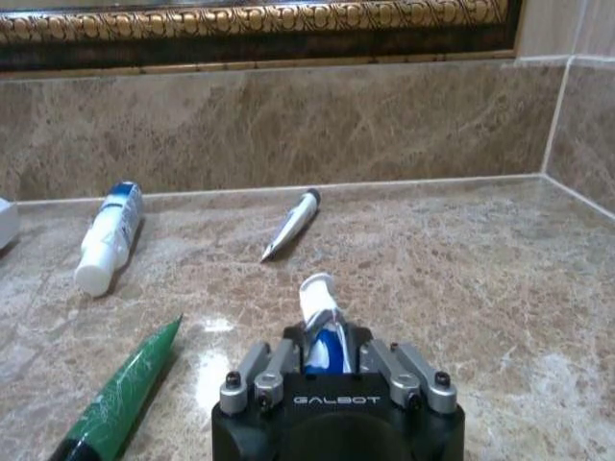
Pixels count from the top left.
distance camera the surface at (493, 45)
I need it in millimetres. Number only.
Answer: 402
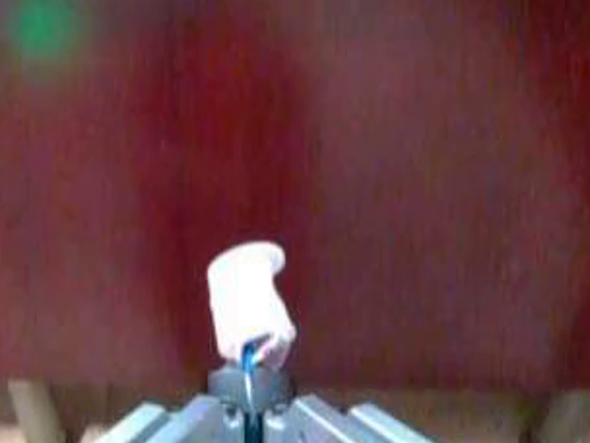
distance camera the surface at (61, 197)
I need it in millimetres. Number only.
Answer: 459
